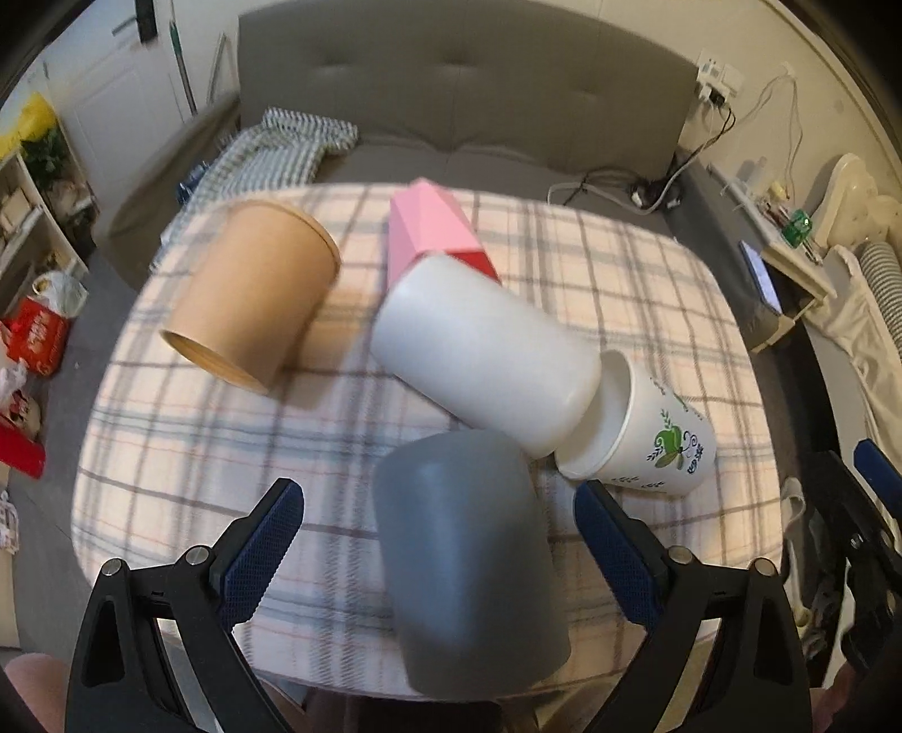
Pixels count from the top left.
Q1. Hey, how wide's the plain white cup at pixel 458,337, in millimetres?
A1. 64 mm

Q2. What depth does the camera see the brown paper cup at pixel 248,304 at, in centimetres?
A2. 14.7 cm

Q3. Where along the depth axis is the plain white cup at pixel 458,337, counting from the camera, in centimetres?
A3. 14.9 cm

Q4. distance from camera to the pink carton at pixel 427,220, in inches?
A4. 7.5 in

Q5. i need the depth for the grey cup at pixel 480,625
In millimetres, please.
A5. 96 mm

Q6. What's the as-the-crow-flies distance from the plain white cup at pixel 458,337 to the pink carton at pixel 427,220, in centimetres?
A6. 8.9 cm

